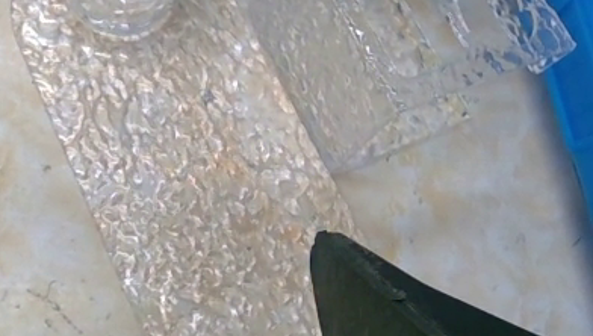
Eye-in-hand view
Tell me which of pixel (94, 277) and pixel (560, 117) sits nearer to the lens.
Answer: Pixel (94, 277)
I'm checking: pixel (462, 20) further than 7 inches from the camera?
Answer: Yes
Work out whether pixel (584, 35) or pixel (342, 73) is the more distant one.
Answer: Pixel (584, 35)
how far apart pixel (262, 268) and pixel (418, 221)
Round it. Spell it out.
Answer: Three inches
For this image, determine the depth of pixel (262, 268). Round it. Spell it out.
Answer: Thirteen inches
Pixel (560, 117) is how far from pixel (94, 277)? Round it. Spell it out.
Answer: Ten inches
